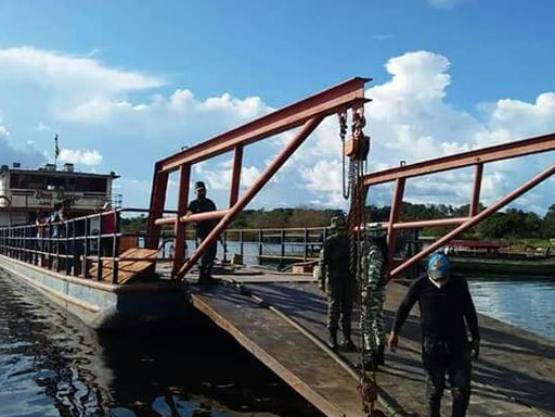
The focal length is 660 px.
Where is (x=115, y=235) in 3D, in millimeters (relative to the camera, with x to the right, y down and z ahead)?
(-2794, 458, 11402)

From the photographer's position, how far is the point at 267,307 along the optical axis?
32.6 feet

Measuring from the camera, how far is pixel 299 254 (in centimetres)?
2448

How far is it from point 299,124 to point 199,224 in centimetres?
424

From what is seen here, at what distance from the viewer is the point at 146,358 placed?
1092 cm

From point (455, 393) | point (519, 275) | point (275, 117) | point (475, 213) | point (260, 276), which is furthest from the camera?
point (519, 275)

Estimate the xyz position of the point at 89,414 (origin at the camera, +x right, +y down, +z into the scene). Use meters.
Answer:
(-2.23, 2.43, 7.81)

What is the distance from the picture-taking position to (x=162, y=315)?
37.1 feet

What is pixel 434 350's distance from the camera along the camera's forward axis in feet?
19.1

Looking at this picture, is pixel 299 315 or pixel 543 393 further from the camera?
pixel 299 315

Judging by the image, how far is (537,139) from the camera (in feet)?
29.7

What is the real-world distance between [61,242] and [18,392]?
360 inches

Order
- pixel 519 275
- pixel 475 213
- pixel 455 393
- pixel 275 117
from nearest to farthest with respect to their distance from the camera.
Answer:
pixel 455 393 → pixel 275 117 → pixel 475 213 → pixel 519 275

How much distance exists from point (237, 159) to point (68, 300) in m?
7.17

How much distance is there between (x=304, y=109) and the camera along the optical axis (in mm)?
8148

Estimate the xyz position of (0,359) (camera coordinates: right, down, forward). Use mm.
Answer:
(-4611, 2517, 10969)

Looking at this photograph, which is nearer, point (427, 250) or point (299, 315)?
point (299, 315)

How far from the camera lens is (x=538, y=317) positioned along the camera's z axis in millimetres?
19207

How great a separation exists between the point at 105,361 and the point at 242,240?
9681 millimetres

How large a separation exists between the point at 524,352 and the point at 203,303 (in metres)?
4.59

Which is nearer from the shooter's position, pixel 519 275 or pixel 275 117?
pixel 275 117

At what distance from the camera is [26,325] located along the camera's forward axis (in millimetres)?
14441

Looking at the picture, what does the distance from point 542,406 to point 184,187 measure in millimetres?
6908
